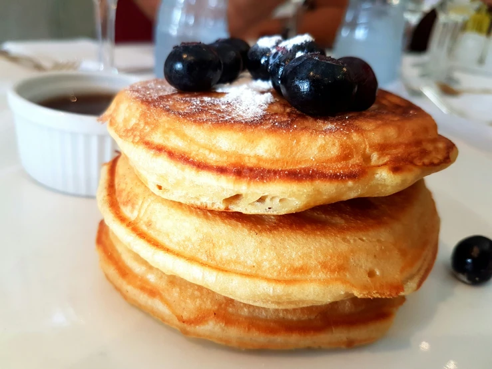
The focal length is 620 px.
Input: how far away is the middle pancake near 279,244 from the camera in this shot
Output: 6.6 inches
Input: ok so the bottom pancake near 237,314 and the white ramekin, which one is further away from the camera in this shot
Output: the white ramekin
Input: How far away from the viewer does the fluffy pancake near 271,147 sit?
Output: 6.4 inches
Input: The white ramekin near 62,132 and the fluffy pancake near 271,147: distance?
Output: 4.7 inches
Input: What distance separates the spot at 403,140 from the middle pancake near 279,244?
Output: 1.8 inches
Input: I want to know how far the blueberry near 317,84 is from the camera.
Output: 6.6 inches
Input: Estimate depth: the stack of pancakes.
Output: 6.9 inches
